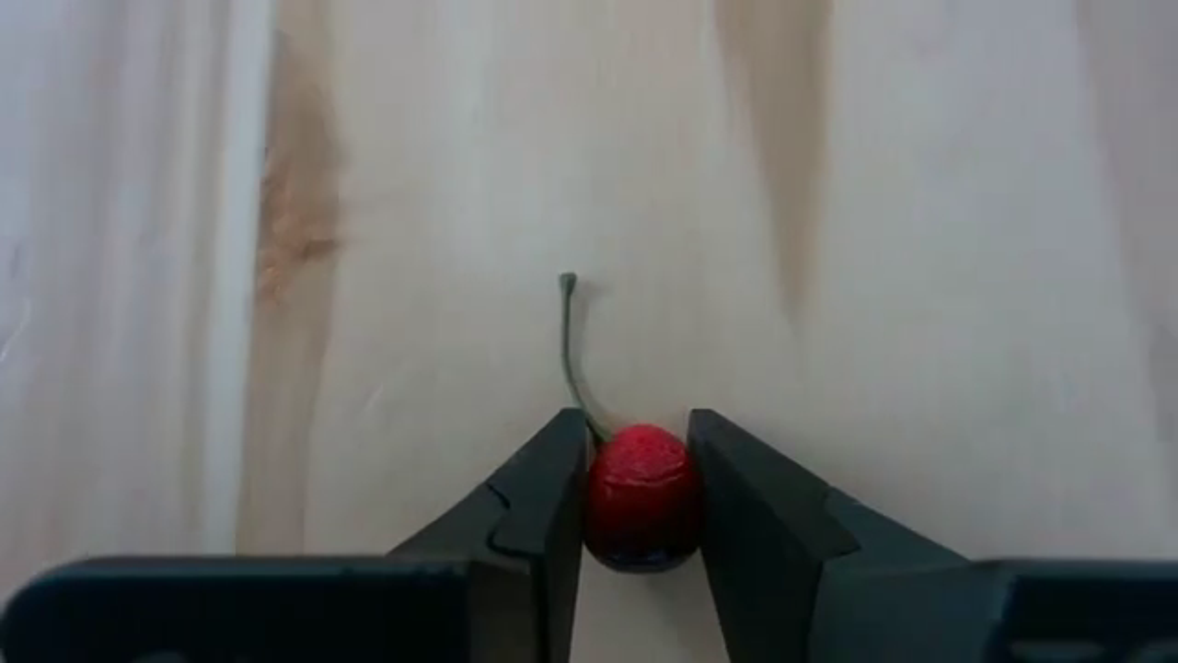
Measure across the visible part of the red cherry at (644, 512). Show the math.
Real span ~ 2.4 cm
Edge pixels: (644, 424), (644, 571)
Apparent span = 571 - 424 = 147 px
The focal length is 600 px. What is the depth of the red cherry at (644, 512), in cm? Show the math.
Distance from the camera = focal length * real span / apparent span = 600 * 2.4 / 147 = 9.8 cm
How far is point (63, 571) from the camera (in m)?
0.033
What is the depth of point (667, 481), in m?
0.094
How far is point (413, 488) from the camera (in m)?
0.109
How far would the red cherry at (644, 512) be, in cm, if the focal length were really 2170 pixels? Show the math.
Distance from the camera = focal length * real span / apparent span = 2170 * 2.4 / 147 = 35.4 cm
